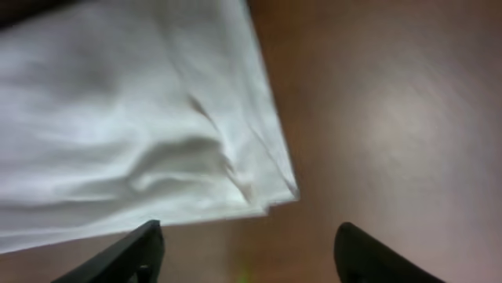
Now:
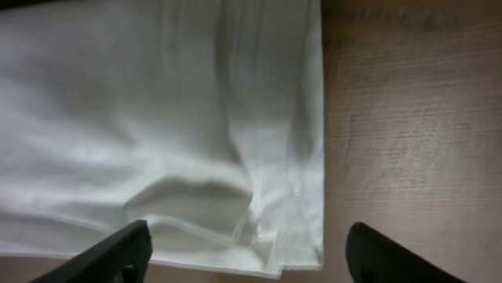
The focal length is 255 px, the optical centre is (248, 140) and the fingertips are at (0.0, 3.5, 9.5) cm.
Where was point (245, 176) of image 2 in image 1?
[214, 128]
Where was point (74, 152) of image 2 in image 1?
[76, 136]
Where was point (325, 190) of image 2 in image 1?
[282, 129]
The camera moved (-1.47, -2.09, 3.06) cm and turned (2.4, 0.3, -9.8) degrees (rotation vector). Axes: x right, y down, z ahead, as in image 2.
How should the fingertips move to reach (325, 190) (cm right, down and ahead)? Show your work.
Same point in image 1: (282, 129)
Lens distortion: small
Without the rotation = (282, 129) rotated by (-2.4, -0.3, 9.8) degrees = (281, 145)
Disparity in y = 145 - 190 = -45 px
Pixels from centre = 145 - 140 = 5 px
Depth = (focal length · move down - pixels from centre · move ahead) / disparity = (255 · (-2.09) - 5 · 3.06) / (-45) = (-532.95 - 15.3) / (-45) = -548.25 / (-45) = 12.2 cm
Right of the camera = (x - centre x) · depth / focal length = (325 - 248) · 12.2 / 255 = 3.7 cm
Down from the camera = (y - centre y) · depth / focal length = (190 - 140) · 12.2 / 255 = 2.4 cm
From the fingertips = (right, down, depth) - fingertips = (3.7, 2.4, 12.2) - (0.0, 3.5, 9.5) = (3.7, -1.1, 2.7) cm
Between the fingers? no
